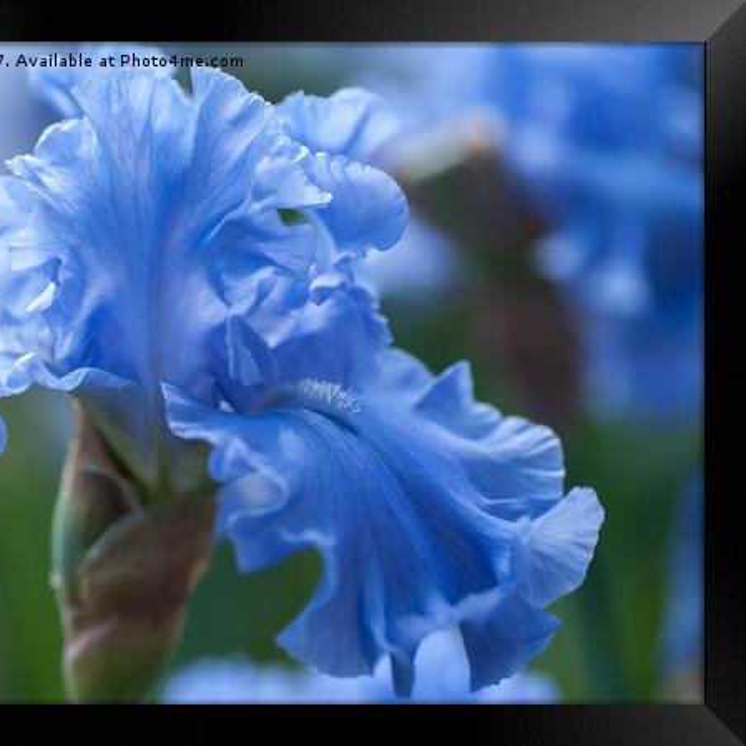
width across the iris petal located at (401, 515) ... 6.5 centimeters.
grip width for the green bud sheath located at (122, 570) ... 2.5 centimeters.
the green bud sheath located at (122, 570) depth ... 33.3 centimeters.
